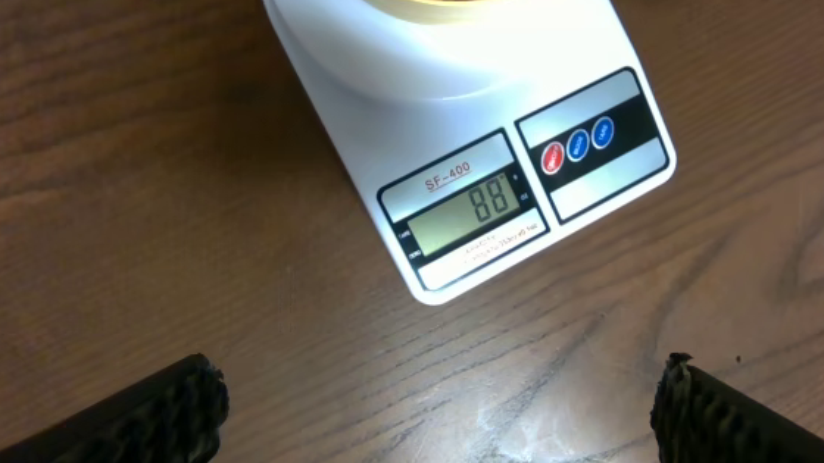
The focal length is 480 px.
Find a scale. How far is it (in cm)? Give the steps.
Location: (490, 116)
Opposite edges: (333, 139), (608, 1)
Apparent size = √((608 − 333)² + (139 − 1)²) = 308 px
True size ≈ 14.9 cm
Distance from the camera = focal length × true size / apparent size = 480 × 14.9 / 308 = 23.2 cm
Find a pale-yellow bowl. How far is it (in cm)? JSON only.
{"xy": [421, 9], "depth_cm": 17.1}
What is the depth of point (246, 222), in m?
0.229
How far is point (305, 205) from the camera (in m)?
0.233
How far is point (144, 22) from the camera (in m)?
0.226
